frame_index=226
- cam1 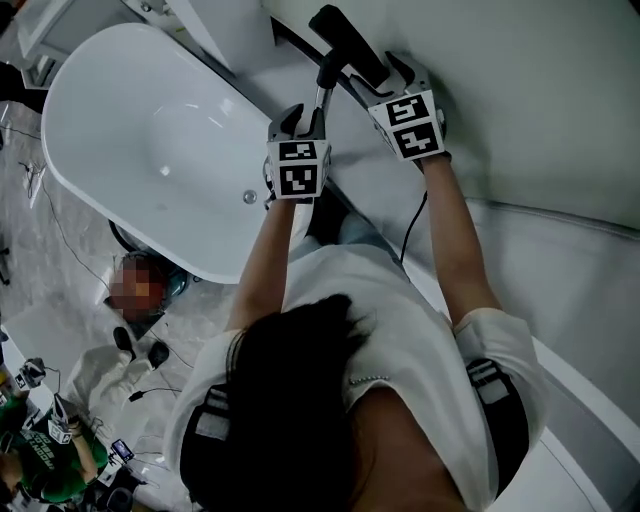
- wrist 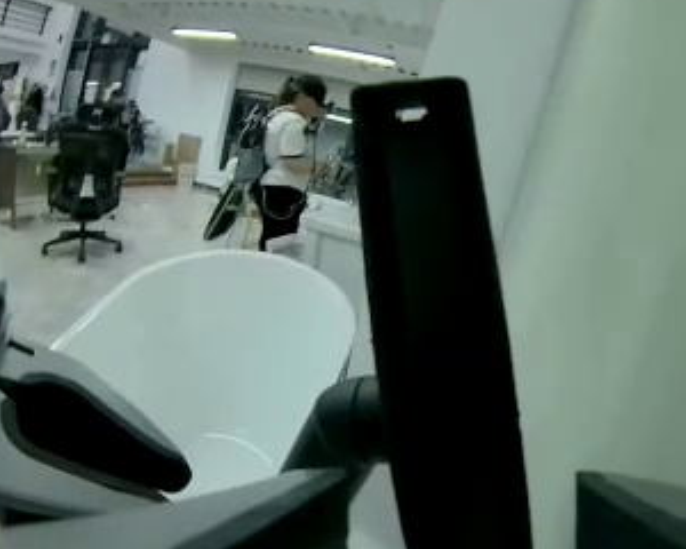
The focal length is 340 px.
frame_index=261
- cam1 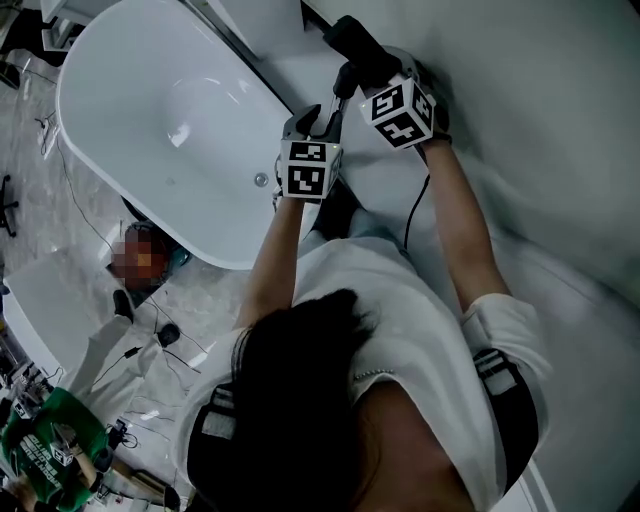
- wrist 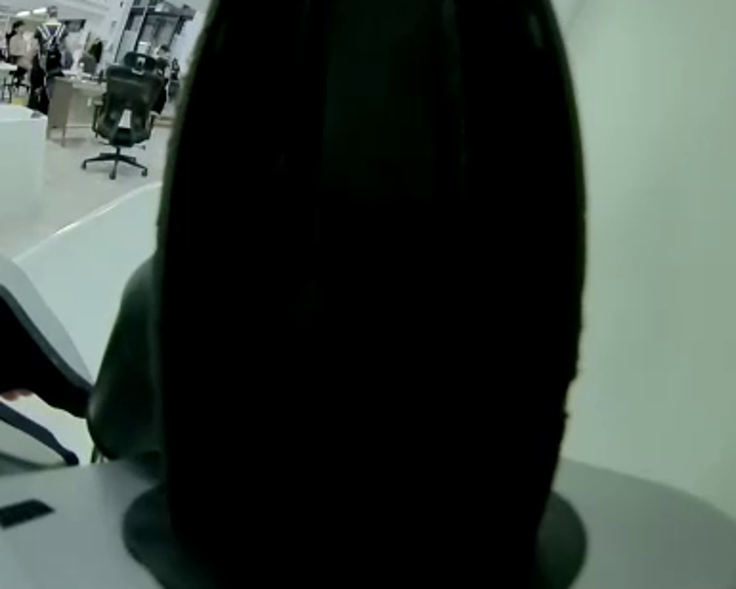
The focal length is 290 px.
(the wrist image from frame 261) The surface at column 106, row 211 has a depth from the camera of 65 cm.
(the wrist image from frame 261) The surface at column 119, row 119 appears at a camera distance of 181 cm.
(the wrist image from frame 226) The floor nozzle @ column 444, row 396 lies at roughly 9 cm from the camera.
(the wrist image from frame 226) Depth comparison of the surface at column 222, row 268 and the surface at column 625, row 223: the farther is the surface at column 222, row 268.
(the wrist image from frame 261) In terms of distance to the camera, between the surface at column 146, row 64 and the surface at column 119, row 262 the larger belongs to the surface at column 146, row 64.
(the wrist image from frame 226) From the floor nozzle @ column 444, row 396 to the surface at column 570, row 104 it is 34 cm.
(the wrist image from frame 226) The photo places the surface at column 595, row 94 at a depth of 22 cm.
